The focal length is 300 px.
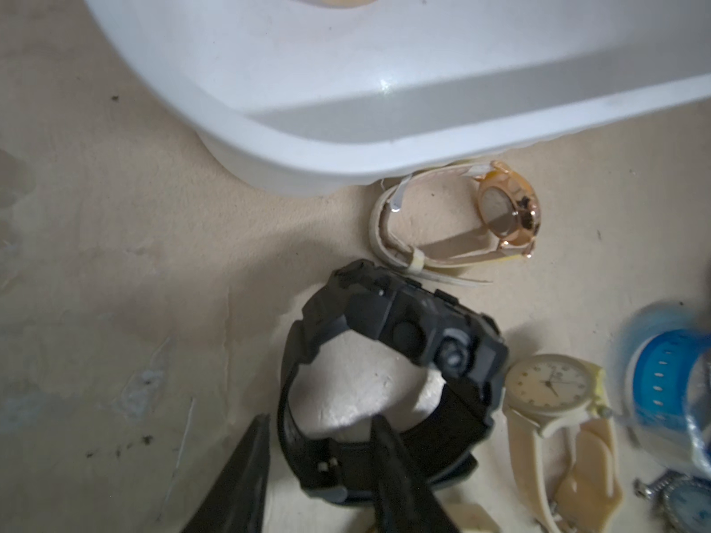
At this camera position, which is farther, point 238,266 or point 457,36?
point 457,36

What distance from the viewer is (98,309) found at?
93 millimetres

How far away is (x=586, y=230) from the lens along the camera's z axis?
16.3 cm

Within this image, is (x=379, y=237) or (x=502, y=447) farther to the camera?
(x=502, y=447)

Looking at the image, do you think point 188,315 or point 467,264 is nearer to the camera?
point 188,315

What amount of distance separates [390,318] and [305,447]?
0.060 m

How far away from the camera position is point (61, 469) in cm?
8.8

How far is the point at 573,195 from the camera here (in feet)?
0.531

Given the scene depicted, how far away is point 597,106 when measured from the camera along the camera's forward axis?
0.071 meters

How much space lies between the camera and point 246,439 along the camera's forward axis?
0.257 ft

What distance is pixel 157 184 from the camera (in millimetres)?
101

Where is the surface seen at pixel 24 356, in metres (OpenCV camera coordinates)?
(-0.108, 0.028, 0.086)

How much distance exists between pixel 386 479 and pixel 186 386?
7.3 centimetres

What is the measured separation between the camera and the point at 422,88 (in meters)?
0.135

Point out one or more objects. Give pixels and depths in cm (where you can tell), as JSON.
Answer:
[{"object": "rose-gold watch", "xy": [504, 208], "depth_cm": 13.1}, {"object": "cream watch", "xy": [549, 383], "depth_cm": 12.9}, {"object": "blue watch", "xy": [684, 392]}, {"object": "black watch", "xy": [398, 322], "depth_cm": 8.0}]

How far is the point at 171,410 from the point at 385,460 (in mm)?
75

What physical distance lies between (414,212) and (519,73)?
0.284 ft

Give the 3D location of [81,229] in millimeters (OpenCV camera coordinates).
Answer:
(-95, -12, 93)
